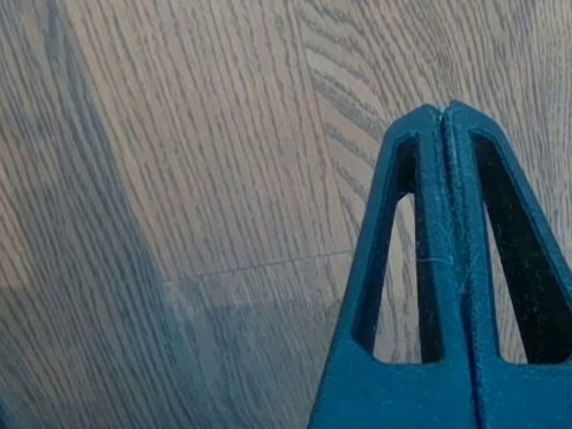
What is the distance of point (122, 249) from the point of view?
0.48 m

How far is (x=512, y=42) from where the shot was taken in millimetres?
385

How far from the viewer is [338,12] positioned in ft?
1.28

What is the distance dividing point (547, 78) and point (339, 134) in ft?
0.40

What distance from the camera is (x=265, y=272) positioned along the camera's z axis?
18.77 inches

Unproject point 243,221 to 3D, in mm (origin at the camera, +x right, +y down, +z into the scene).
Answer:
(-23, 4, 461)

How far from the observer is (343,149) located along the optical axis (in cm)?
42.9

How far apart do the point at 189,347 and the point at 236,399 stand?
2.02 inches

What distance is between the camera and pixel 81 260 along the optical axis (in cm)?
49.1

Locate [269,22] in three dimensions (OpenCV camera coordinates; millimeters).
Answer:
(-8, -103, 400)

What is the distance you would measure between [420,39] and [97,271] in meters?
0.25

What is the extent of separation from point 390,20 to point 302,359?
0.23 metres

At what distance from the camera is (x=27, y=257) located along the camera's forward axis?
1.624 feet

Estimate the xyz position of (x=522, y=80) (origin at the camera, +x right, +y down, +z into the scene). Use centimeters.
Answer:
(13.1, -7.4, 39.4)

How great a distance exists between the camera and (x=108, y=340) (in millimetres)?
519

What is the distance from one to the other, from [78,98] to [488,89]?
0.758 feet

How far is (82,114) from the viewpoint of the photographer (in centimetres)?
44.2
